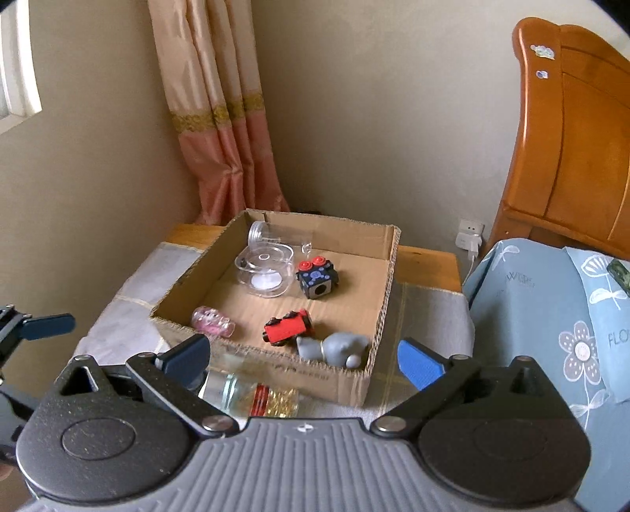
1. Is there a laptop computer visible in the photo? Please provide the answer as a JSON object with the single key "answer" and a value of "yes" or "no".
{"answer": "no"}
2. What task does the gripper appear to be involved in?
It appears to be handling small items in or around an open cardboard box.
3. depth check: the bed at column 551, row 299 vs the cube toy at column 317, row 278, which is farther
That would be the bed.
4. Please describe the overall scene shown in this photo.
The photo shows the corner of a bedroom, where an open cardboard box containing small toys and clear containers rests on a cloth-covered wooden surface. A pink and cream curtain hangs behind it, and a bed with a wooden headboard and blue floral bedding stands to the right. Black gripper fingers with blue parts extend into the foreground.
